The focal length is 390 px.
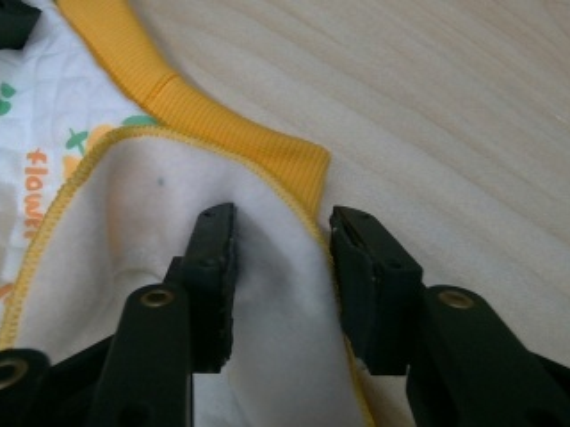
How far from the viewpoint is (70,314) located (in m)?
0.079

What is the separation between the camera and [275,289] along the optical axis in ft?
0.281

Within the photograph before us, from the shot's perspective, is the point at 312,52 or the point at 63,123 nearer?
the point at 63,123

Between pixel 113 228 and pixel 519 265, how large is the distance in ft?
0.359

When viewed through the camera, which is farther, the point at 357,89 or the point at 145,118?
the point at 357,89

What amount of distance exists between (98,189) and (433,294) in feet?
0.228

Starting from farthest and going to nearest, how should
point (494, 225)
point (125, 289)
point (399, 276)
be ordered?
point (494, 225)
point (125, 289)
point (399, 276)

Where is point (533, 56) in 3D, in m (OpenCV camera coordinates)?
(0.079, -0.050, 0.131)

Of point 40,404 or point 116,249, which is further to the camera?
point 116,249

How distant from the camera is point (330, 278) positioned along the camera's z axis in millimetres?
85

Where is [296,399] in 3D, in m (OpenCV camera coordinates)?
(0.002, 0.039, 0.082)

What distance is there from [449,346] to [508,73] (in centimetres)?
10.6

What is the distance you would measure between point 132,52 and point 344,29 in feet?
0.234

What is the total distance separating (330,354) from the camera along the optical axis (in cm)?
8.2

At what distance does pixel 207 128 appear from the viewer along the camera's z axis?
0.107 meters

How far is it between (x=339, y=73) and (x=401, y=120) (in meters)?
0.026

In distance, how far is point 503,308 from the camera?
0.111m

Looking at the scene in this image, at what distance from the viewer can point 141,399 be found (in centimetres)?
4.6

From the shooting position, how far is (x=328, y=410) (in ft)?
0.265

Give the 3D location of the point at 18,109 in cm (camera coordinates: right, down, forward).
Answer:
(-8.2, -3.2, 11.1)

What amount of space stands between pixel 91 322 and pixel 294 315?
0.153ft

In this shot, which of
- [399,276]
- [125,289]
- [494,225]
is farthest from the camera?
[494,225]

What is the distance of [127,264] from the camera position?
0.301 feet
